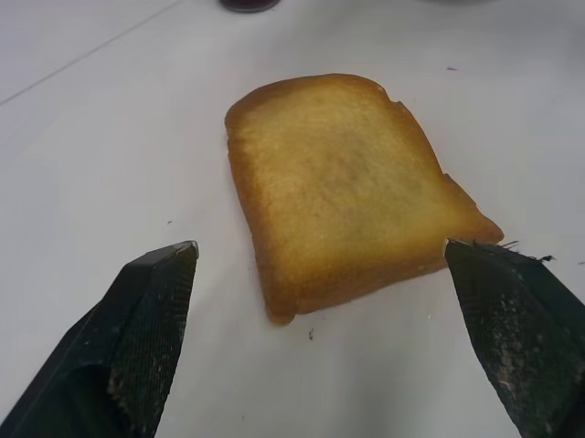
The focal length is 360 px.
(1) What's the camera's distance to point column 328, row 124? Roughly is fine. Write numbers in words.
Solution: two hundred millimetres
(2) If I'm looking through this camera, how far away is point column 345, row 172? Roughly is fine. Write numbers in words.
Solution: one hundred eighty-two millimetres
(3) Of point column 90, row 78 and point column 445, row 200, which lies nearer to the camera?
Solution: point column 445, row 200
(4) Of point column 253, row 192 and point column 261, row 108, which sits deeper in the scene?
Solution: point column 261, row 108
